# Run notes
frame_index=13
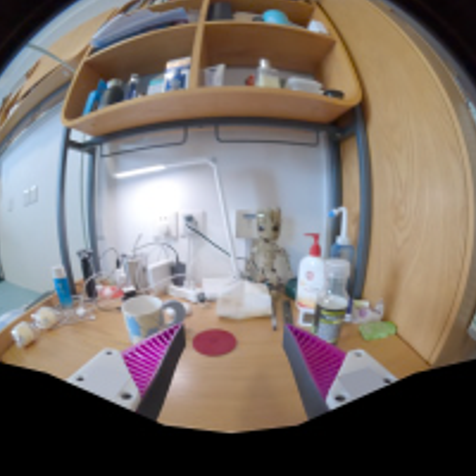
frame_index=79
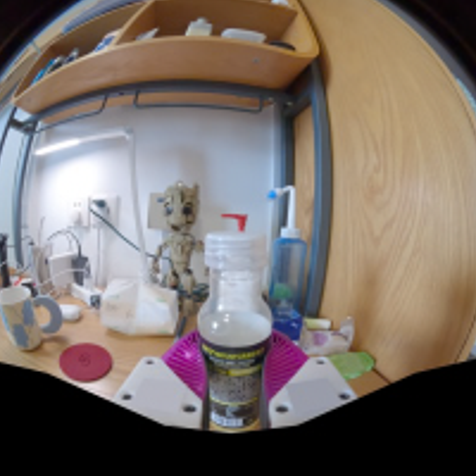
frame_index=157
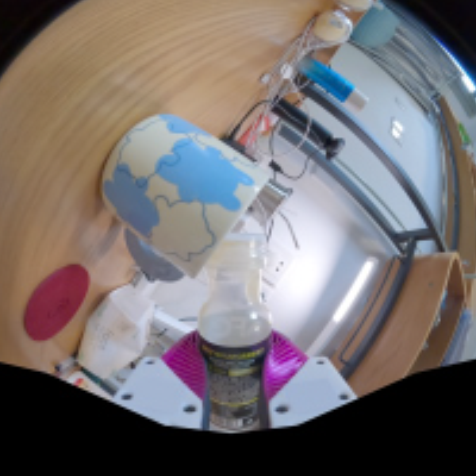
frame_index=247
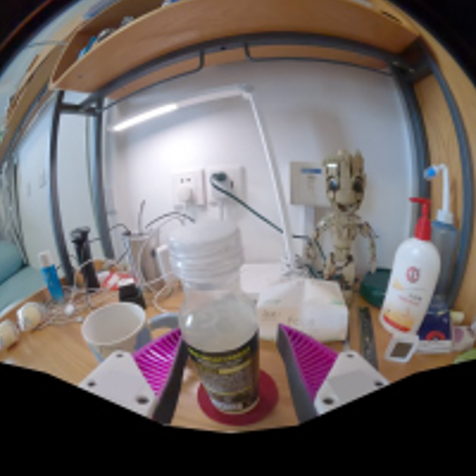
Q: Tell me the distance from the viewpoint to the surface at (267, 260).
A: Its depth is about 48.3 cm.
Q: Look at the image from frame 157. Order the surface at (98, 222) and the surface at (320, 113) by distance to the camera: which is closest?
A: The closer one is the surface at (98, 222).
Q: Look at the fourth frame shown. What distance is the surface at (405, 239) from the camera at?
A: The camera is 38.5 cm from the surface at (405, 239).
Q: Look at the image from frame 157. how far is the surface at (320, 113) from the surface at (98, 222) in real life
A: About 66.4 cm, straight-line.
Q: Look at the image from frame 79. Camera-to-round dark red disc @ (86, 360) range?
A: That's 18.6 cm.
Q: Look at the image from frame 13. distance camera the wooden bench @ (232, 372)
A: About 29.9 cm.
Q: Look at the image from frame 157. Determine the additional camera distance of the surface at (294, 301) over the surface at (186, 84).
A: About 37.3 cm.
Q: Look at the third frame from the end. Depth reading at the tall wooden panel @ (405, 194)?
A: The tall wooden panel @ (405, 194) sits about 19.3 cm away.
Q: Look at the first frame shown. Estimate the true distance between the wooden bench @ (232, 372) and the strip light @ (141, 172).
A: ~64.8 cm
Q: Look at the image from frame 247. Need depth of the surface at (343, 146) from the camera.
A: 37.4 cm or so.
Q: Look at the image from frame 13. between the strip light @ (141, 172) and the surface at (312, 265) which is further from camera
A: The strip light @ (141, 172) is the more distant one.
